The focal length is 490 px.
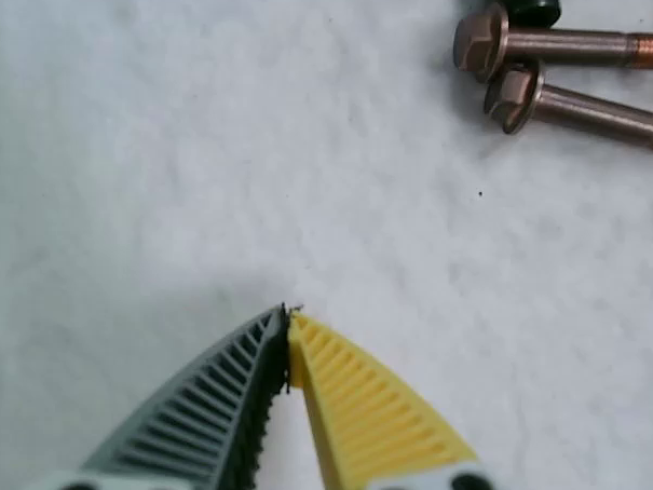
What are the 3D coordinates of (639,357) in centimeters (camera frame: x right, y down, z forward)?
(8.6, 3.1, 13.5)

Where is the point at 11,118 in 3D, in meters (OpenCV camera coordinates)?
(-0.095, -0.038, 0.146)

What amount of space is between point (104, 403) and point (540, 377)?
0.121 metres

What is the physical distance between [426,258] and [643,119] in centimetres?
6.9

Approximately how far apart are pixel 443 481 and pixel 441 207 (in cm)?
8.3

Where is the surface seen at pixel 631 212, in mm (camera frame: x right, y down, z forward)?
(86, -9, 139)

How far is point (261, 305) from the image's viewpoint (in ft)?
0.454

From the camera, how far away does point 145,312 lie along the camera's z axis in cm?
13.9

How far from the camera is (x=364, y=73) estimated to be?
0.145 m

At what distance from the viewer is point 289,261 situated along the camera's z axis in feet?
0.457

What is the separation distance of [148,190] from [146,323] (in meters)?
0.038

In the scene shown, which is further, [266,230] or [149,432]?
[266,230]

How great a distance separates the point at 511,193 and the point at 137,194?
0.355ft

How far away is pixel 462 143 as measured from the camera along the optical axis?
142 millimetres

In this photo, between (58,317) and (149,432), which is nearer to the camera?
(149,432)

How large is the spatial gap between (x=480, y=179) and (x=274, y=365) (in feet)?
0.259

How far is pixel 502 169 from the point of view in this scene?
0.462ft

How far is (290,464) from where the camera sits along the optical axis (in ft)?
0.437

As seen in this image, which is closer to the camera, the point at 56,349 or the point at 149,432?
the point at 149,432

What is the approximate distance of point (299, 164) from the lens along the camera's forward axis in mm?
142

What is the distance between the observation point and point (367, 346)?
0.448 ft
